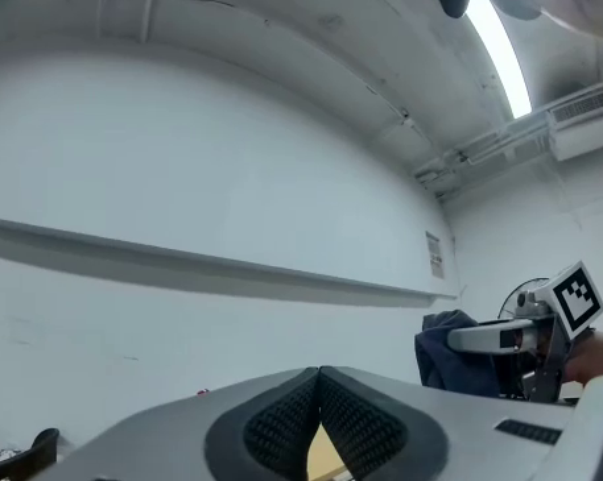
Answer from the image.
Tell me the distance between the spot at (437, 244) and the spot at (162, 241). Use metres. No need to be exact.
Approx. 2.9 meters.
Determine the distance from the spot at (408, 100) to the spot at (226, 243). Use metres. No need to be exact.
Approx. 2.2 meters.
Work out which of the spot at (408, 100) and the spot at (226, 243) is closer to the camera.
The spot at (226, 243).
